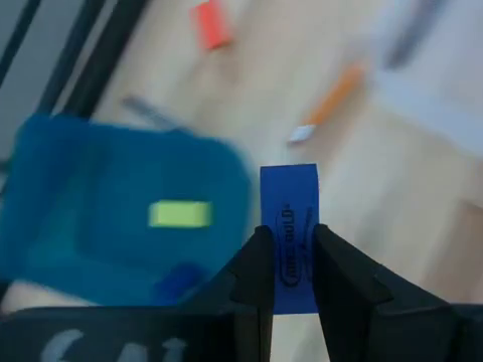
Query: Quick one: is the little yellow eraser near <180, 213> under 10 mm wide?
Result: Nope.
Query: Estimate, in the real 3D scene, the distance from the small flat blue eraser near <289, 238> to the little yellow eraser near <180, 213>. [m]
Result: 0.187 m or so.
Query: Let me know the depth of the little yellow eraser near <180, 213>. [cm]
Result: Approximately 27.3 cm.
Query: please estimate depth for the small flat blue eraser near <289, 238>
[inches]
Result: Maybe 4.1 in.
